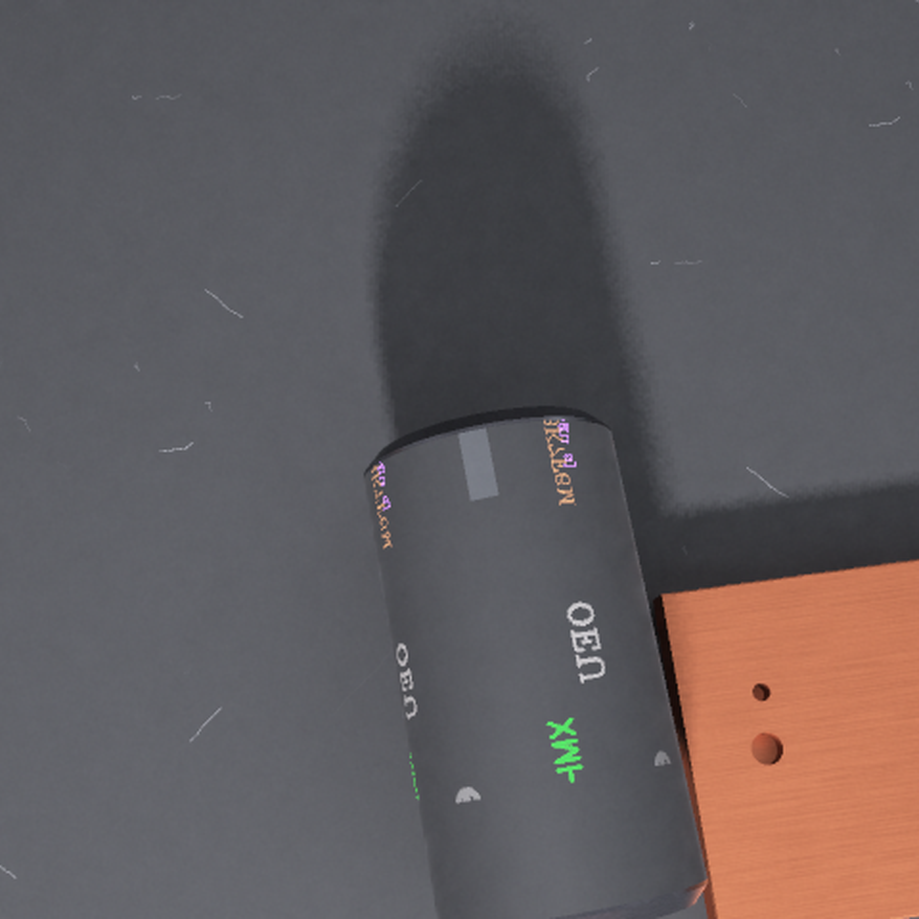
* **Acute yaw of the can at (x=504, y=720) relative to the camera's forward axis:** 12°
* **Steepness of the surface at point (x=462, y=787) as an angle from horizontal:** 41°
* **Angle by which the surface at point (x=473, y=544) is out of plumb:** 73°
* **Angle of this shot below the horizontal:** 76°
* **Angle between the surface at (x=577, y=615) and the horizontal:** 20°
